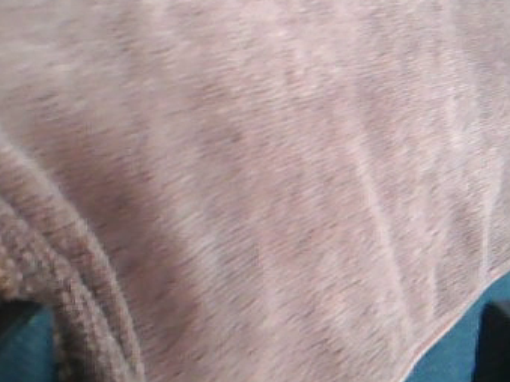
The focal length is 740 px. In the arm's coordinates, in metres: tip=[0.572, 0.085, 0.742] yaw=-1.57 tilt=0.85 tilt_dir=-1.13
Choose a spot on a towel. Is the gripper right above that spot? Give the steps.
Towel: pixel (235, 106)
Where the gripper would land: (164, 327)
Gap right in the picture: about 0.021 m
Gap up in the picture: about 0.042 m
Picture right, in the arm's axes = (cos(yaw), sin(yaw)) = (cos(-1.57), sin(-1.57)) = (0.001, -1.000)
Picture up, in the arm's axes = (-sin(yaw), cos(yaw)) = (1.000, 0.001)
Move = gap right * picture right + gap up * picture up = 0.021 * (0.001, -1.000) + 0.042 * (1.000, 0.001) = (0.042, -0.021) m
Goal = tip + move = (0.572, 0.085) + (0.042, -0.021) = (0.614, 0.064) m
Distance to move = sqrt(0.042^2 + (-0.021)^2) = 0.047 m
Lined up (within 0.02 m)? 0.047 >= 0.02, so no
